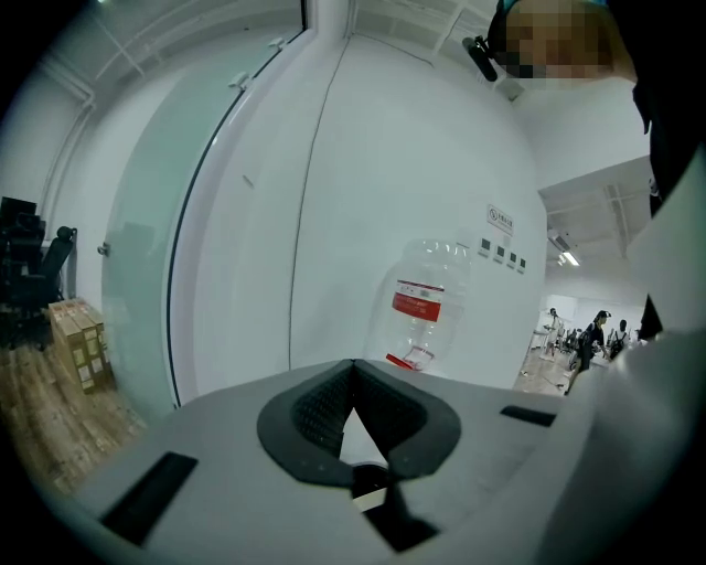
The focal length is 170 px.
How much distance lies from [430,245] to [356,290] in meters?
0.304

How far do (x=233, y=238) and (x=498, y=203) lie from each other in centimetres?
128.5

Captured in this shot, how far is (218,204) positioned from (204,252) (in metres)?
0.164

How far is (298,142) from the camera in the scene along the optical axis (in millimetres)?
559

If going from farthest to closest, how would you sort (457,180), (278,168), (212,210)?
(457,180), (278,168), (212,210)

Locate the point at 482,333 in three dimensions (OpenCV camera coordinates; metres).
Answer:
(0.676, 0.272, 0.724)

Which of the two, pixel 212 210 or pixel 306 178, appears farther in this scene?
pixel 306 178

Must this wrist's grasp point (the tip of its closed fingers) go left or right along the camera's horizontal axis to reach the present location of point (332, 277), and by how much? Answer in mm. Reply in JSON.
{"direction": "left", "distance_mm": 86}

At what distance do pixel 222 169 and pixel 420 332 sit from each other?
0.915 m

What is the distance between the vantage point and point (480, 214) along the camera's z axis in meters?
0.682

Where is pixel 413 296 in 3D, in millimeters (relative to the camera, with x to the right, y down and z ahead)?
(175, 42, 472)

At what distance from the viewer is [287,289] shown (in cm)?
58.9

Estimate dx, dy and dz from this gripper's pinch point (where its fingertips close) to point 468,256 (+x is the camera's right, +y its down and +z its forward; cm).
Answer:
(34.7, -13.3, 34.4)

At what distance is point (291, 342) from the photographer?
602 mm

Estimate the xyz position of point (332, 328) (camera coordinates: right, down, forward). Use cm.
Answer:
(-8.1, 17.7, 61.9)

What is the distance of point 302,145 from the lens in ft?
1.846

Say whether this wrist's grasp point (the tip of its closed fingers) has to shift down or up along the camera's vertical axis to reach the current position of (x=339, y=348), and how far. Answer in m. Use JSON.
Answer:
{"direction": "down", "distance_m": 0.208}

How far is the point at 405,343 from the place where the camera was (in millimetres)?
641

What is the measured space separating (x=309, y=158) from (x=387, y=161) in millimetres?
327

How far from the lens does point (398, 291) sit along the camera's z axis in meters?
0.524

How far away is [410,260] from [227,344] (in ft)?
2.565

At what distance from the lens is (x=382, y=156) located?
1.990 ft

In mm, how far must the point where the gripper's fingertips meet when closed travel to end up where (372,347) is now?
575

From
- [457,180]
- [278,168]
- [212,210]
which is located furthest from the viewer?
[457,180]

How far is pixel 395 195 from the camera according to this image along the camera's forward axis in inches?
24.52

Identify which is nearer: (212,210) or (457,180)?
(212,210)

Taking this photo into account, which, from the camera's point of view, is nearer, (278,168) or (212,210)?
(212,210)
